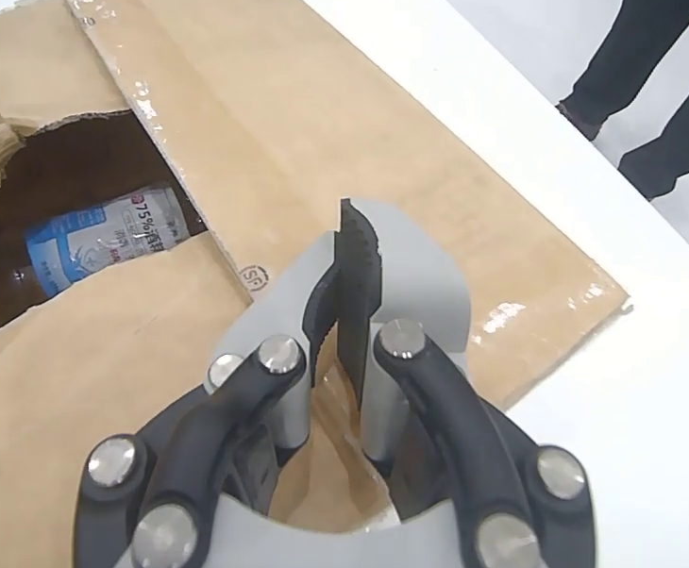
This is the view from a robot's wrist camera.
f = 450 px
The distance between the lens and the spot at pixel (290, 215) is 6 inches.
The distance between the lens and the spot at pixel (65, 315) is 6 inches.
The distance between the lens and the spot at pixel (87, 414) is 5 inches.
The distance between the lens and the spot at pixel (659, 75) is 56 inches.
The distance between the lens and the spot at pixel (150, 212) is 11 inches.
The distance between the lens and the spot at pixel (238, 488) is 3 inches.
